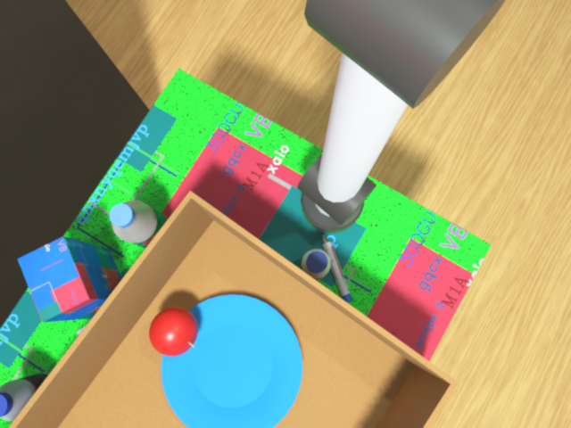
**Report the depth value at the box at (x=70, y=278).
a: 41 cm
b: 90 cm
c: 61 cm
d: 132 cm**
c

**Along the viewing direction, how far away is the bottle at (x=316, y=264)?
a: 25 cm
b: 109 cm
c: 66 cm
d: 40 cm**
c

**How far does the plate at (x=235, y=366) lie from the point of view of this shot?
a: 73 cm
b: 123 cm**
a

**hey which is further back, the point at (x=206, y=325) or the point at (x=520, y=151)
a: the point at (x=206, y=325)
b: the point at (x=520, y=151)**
b

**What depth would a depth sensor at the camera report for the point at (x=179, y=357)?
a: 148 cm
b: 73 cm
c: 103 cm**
b

